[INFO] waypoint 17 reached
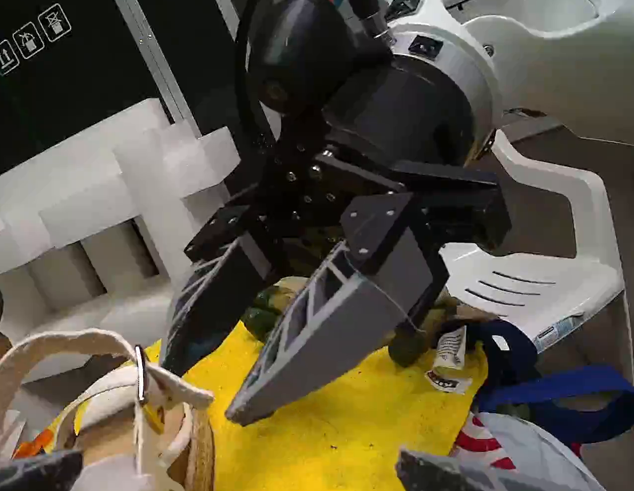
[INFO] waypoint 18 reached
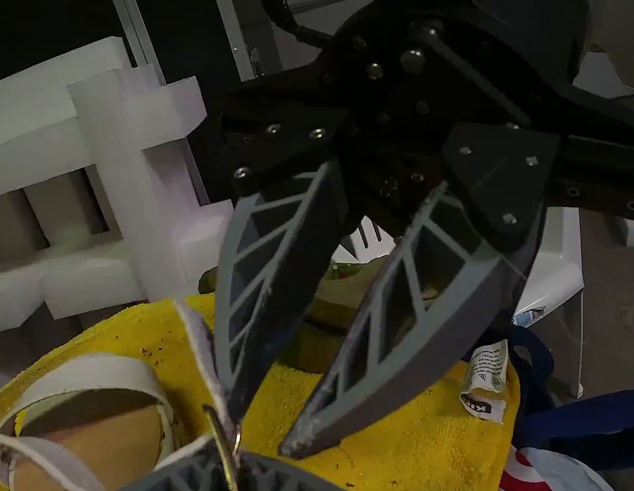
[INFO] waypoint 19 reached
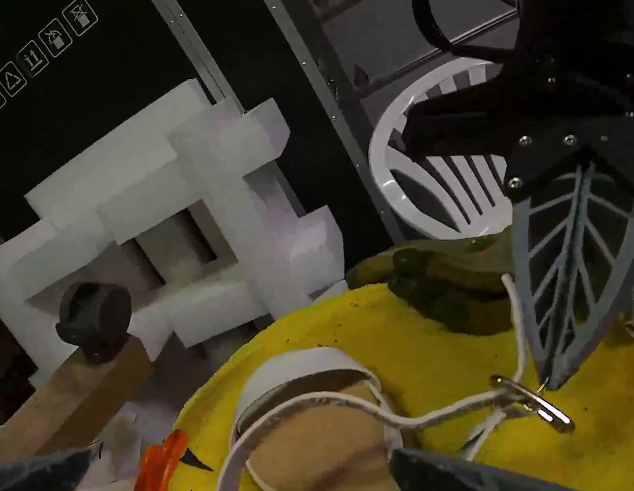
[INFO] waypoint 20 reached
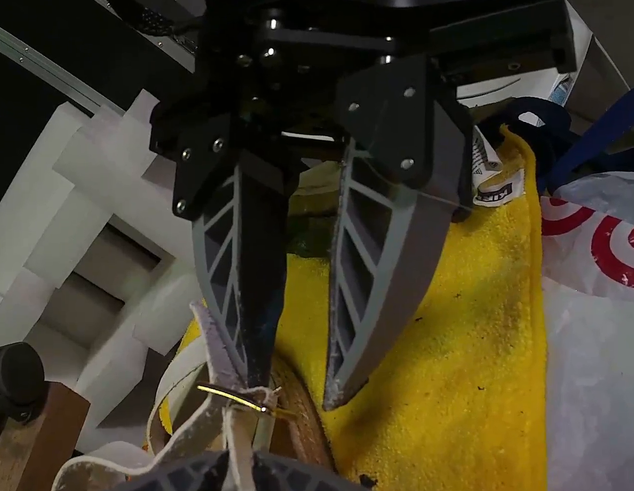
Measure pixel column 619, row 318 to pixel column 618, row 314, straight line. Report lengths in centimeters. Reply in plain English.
I get 0.2 centimetres.
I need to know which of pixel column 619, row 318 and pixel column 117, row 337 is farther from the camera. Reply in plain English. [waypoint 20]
Probably pixel column 117, row 337.
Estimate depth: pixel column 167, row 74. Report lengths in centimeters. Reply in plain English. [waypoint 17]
112.2 centimetres, roughly.
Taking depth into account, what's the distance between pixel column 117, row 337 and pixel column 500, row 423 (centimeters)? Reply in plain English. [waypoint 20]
I get 107.0 centimetres.
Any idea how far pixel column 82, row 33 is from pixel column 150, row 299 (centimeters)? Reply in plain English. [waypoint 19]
Estimated: 65.2 centimetres.
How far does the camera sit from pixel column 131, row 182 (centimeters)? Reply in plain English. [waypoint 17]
Maybe 86.6 centimetres.
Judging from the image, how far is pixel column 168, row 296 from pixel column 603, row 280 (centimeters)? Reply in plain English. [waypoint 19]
About 107.3 centimetres apart.
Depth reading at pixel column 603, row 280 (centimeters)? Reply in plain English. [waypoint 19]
15.1 centimetres, roughly.
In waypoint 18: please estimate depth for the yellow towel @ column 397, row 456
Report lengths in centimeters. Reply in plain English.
Around 21.0 centimetres.
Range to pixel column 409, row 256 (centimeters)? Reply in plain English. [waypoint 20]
14.2 centimetres, roughly.
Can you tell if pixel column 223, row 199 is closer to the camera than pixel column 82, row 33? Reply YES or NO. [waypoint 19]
YES
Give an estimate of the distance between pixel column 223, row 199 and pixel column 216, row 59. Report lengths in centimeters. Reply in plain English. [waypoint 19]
approx 41.5 centimetres
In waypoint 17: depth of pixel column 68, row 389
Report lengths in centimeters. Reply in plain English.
About 105.2 centimetres.
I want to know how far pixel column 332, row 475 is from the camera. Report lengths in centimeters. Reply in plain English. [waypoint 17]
That's 22.1 centimetres.
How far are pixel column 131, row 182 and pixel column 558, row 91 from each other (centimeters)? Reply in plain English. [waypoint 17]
It comes to 75.9 centimetres.
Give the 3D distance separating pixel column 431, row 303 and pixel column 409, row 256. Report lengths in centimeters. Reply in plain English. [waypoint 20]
Looks like 9.8 centimetres.
